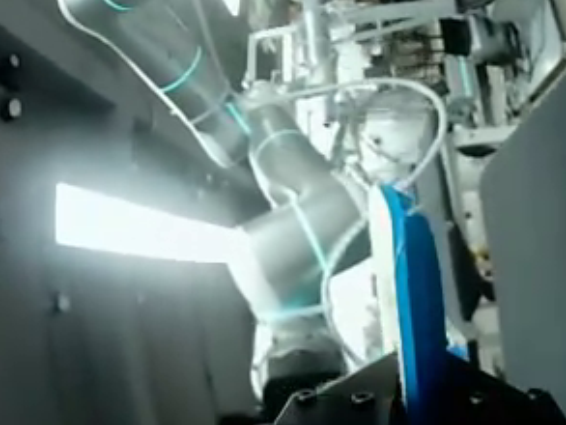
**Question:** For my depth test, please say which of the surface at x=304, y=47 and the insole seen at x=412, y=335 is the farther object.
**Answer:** the surface at x=304, y=47

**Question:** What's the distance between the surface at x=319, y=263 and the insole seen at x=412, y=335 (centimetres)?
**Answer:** 33.0 centimetres

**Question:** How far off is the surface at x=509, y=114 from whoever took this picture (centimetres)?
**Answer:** 233.0 centimetres

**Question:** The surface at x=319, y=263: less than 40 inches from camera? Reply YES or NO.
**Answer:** YES

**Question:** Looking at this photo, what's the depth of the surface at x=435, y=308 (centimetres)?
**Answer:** 8.8 centimetres

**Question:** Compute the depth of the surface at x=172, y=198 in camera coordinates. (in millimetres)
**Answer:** 3544 millimetres

